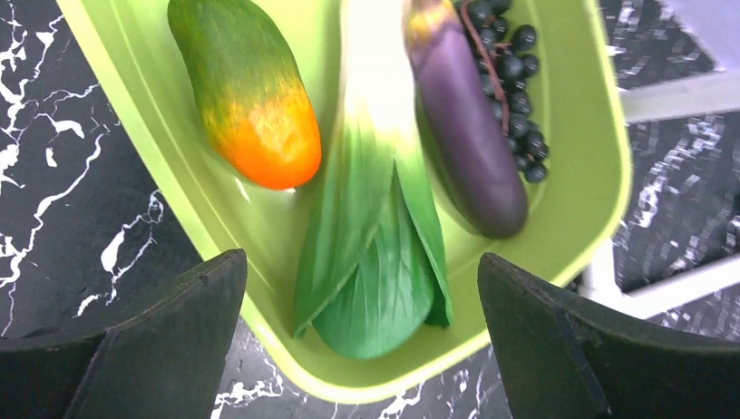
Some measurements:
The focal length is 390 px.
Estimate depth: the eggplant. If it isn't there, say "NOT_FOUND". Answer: Estimated at 256 mm.
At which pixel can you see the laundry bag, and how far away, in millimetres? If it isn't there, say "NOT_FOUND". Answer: NOT_FOUND
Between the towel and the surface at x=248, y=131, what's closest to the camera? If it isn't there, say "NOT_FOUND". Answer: NOT_FOUND
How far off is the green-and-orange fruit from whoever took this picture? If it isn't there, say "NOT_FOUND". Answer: The depth is 205 mm.
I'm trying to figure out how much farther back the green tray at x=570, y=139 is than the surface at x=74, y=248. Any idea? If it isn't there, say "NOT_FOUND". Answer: That's about 68 mm.
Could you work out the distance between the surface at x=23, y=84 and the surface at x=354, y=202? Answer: Roughly 199 mm.
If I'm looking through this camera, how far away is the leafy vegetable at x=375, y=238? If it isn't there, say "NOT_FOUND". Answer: It's roughly 218 mm from the lens.
